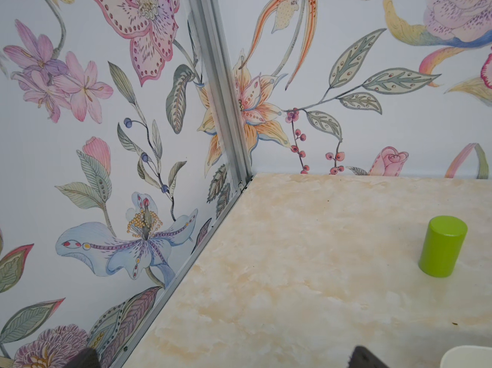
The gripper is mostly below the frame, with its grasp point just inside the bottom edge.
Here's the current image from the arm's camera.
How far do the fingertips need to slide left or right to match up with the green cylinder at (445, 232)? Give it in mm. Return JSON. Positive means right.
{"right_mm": 210}
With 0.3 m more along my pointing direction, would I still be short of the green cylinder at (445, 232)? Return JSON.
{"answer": false}
